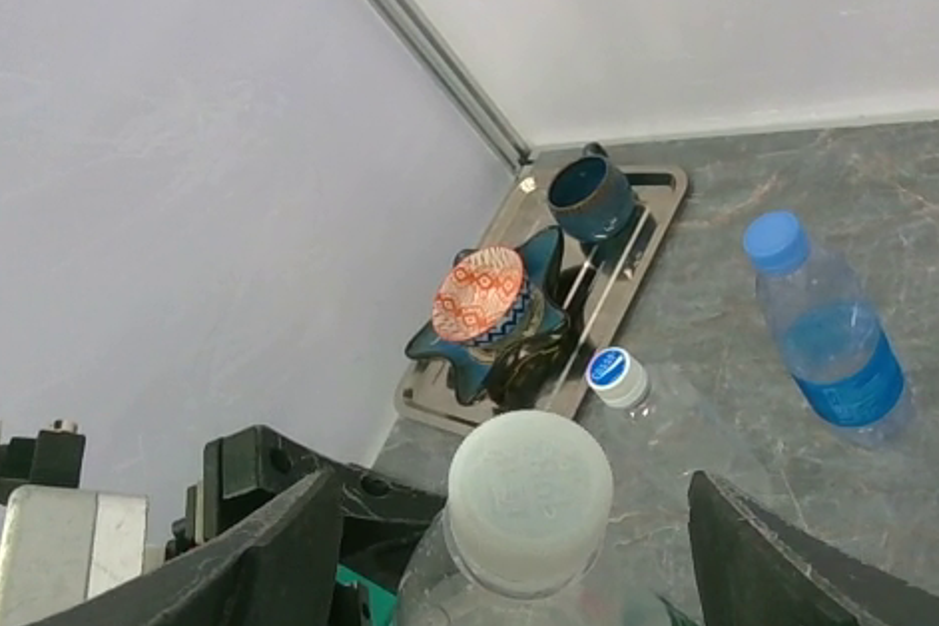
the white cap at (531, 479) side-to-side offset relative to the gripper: right: 3 mm
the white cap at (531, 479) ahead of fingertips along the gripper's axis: 6 mm
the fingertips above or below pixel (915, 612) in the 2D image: above
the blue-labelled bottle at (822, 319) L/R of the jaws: right
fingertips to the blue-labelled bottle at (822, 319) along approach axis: 242 mm
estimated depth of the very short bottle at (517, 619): 188 mm
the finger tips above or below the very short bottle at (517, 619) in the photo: above
